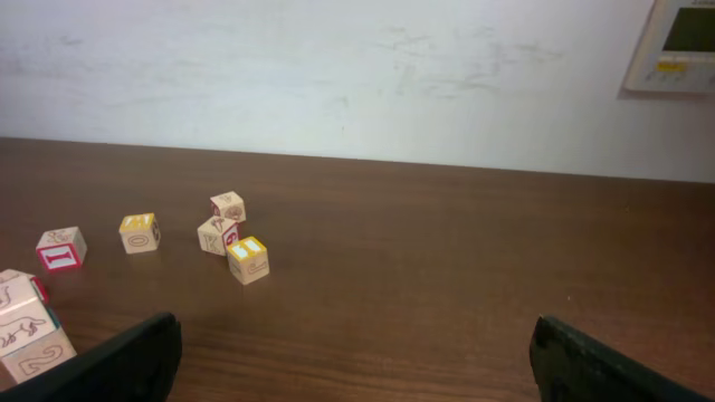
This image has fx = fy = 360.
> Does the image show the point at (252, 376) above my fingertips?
No.
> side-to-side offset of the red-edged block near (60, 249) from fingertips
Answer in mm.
Left by 297 millimeters.
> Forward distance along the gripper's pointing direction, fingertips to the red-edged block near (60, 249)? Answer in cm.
23.4 centimeters.
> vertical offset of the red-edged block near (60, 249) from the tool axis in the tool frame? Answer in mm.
Down by 125 millimeters.
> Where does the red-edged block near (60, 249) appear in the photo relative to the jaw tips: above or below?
Above.
